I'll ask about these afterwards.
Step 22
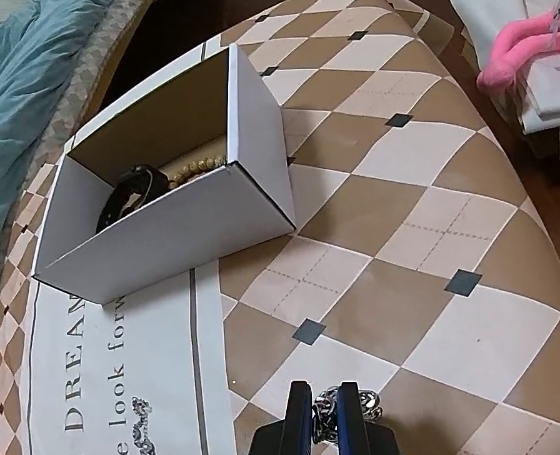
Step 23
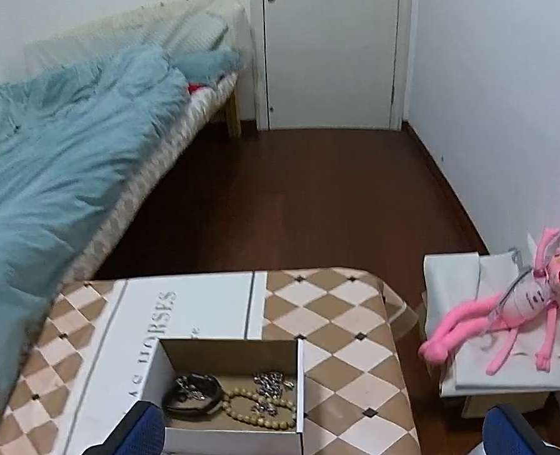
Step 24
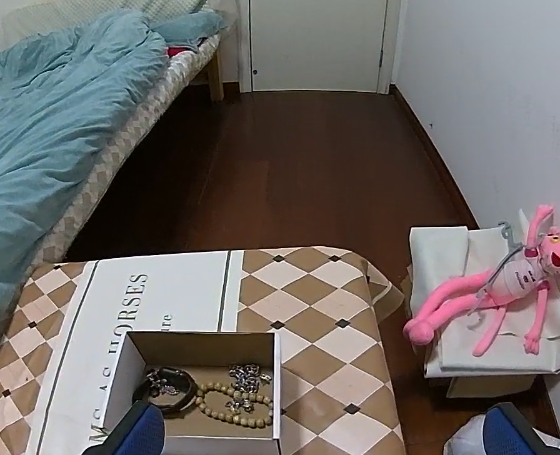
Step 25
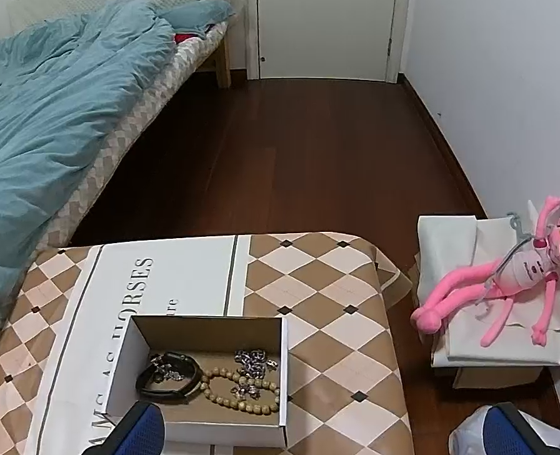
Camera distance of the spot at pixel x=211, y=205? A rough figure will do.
1.38 m or so.
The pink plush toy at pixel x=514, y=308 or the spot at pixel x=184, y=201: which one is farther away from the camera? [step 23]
I think the spot at pixel x=184, y=201.
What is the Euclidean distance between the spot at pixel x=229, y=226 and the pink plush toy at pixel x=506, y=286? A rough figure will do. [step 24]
It comes to 0.91 m.
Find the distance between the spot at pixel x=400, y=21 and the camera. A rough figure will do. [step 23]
Somewhere near 1.98 m.
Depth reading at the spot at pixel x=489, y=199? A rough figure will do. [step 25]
Around 1.14 m.
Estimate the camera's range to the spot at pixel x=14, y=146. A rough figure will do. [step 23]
The camera is 1.17 m from the spot at pixel x=14, y=146.
